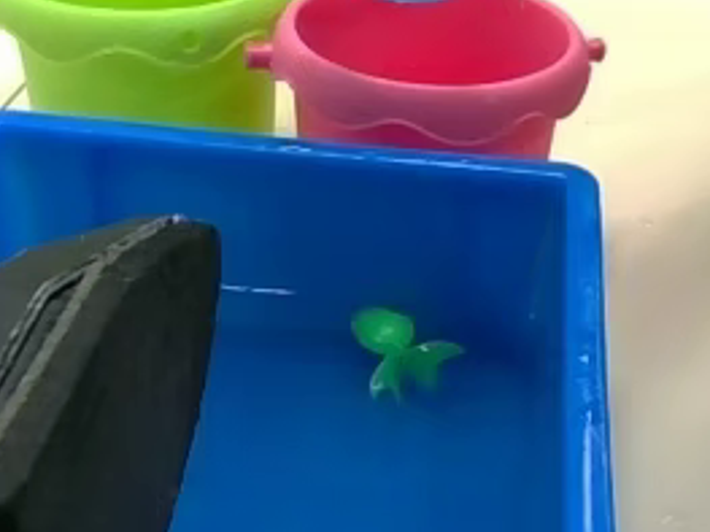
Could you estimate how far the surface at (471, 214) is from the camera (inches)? 12.9
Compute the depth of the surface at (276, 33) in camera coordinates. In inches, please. 15.0
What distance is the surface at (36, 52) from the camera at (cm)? 39.7
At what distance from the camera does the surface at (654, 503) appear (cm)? 31.7
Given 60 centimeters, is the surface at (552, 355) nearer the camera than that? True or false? true
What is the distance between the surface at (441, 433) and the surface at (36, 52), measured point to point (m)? 0.200
